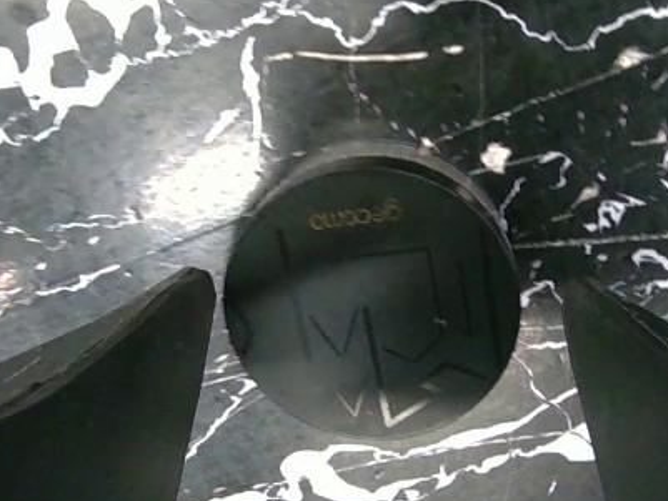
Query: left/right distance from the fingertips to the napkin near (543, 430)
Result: Not found.
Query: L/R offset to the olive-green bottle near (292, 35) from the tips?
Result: Olive-green bottle not visible.
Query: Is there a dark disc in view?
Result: Yep.
